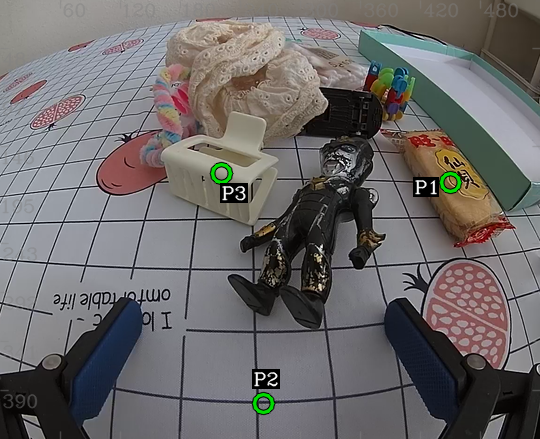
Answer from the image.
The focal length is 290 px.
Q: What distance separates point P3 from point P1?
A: 0.119 m
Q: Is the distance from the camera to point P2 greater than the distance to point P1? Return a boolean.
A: False
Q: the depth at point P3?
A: 0.124 m
